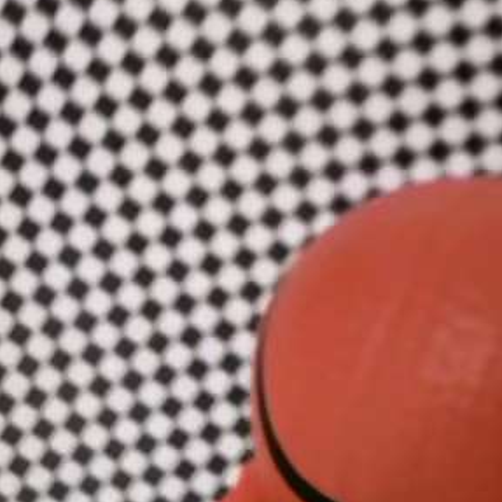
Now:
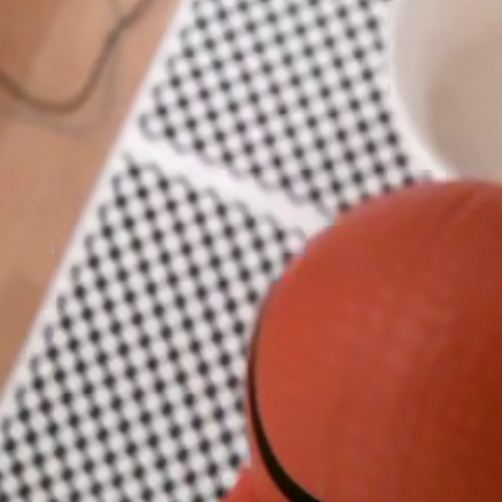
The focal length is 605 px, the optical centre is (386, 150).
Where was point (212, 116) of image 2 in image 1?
out of view
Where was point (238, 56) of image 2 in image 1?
out of view
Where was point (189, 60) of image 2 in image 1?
out of view
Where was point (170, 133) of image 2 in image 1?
out of view
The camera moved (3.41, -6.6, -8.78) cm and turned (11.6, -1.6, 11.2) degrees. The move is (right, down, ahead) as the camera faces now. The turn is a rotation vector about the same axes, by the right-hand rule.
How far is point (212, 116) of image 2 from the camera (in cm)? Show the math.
In image 1: out of view, so can't triangulate
Depth by eye ~ 25.8 cm
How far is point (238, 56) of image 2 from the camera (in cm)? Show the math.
In image 1: out of view, so can't triangulate
Depth by eye ~ 26.0 cm
